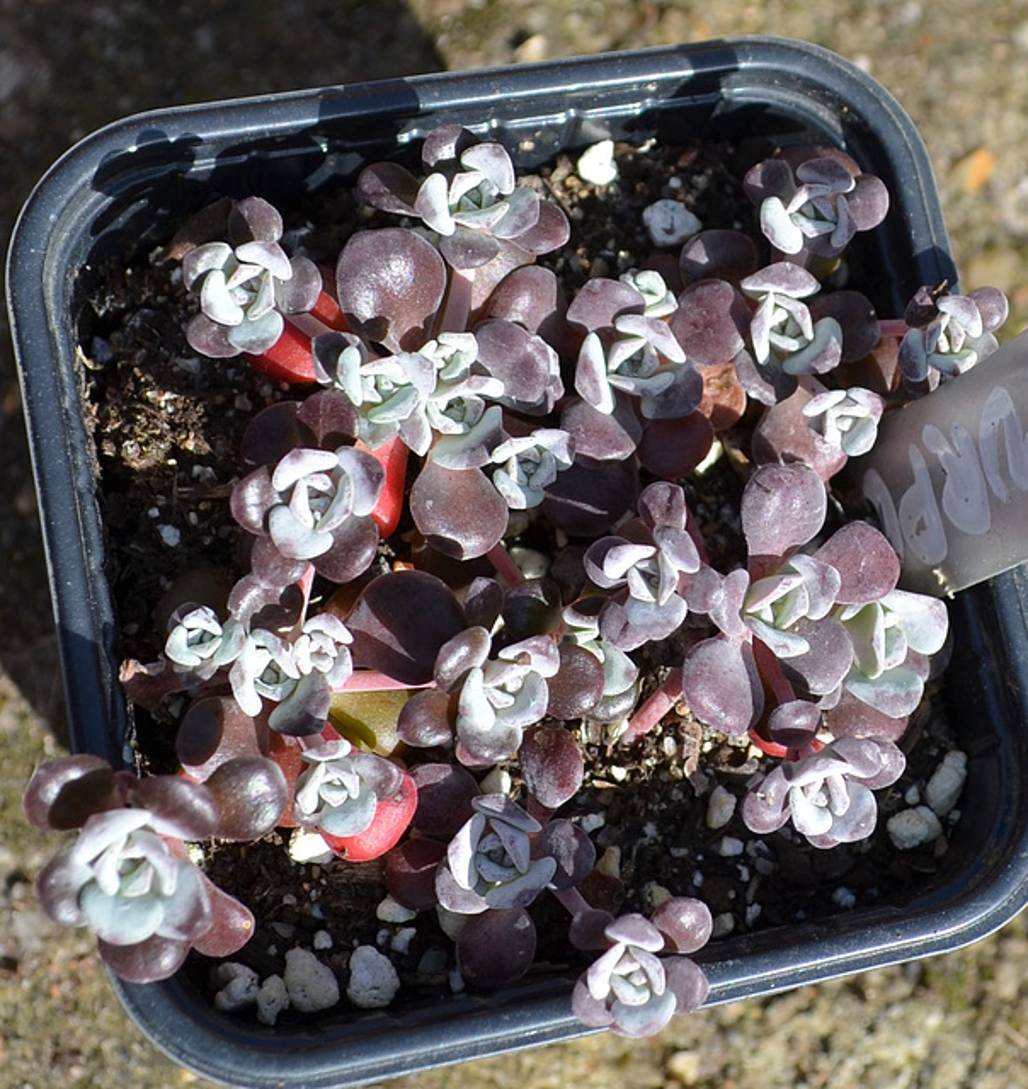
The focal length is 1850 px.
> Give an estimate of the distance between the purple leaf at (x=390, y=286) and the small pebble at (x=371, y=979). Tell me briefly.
The distance is about 2.3 inches.
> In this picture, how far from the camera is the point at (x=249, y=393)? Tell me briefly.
The camera is 6.8 inches from the point at (x=249, y=393).
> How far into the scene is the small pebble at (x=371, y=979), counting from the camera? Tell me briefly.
Depth: 6.3 inches.
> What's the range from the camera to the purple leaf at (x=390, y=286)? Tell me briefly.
Around 6.1 inches.
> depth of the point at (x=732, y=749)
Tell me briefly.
Around 6.7 inches.
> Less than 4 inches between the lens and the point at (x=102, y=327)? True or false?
false
